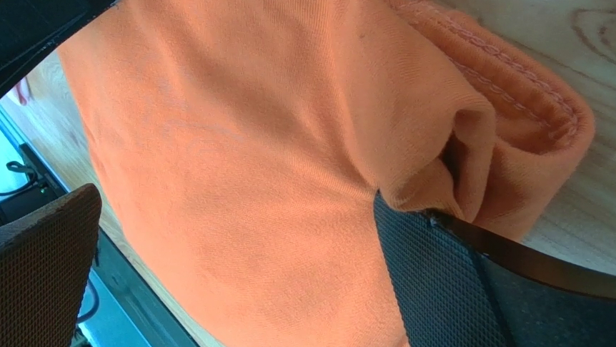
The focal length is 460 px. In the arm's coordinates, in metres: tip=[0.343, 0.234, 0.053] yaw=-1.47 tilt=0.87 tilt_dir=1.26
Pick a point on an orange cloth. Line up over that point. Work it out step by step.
Orange cloth: at (285, 90)
Going straight down, the gripper lands at: (271, 168)
Error right in the picture ≈ 0.003 m
Error up in the picture ≈ 0.030 m
Picture right, in the arm's axes = (cos(yaw), sin(yaw)) = (cos(-1.47), sin(-1.47)) = (0.101, -0.995)
Picture up, in the arm's axes = (-sin(yaw), cos(yaw)) = (0.995, 0.101)
Move = error right · picture right + error up · picture up = 0.003 · (0.101, -0.995) + 0.030 · (0.995, 0.101) = (0.030, 0.000) m
Goal = tip + move = (0.343, 0.234) + (0.030, 0.000) = (0.373, 0.234) m
Length of the move = √(0.030² + 0.000²) = 0.030 m
Lined up to begin with (within 0.02 m)? 0.030 ≥ 0.02, so no
